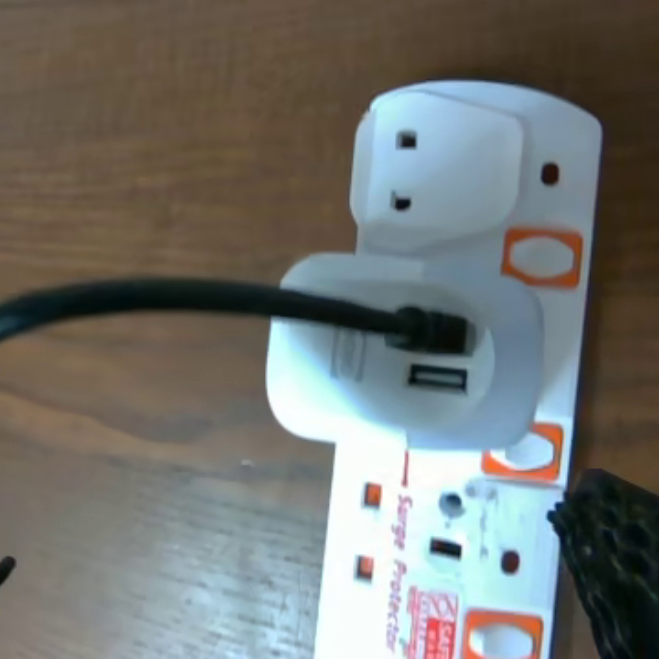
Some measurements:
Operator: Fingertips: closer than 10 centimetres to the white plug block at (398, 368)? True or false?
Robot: True.
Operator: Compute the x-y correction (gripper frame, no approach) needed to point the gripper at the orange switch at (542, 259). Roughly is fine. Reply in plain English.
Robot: Centering the claw on the orange switch at (542, 259) means moving it 8 centimetres to the right and 2 centimetres up.
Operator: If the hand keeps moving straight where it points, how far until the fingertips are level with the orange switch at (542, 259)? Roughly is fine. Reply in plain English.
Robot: The forward offset of the orange switch at (542, 259) from the gripper's fingertips along the approach axis is 9 centimetres.
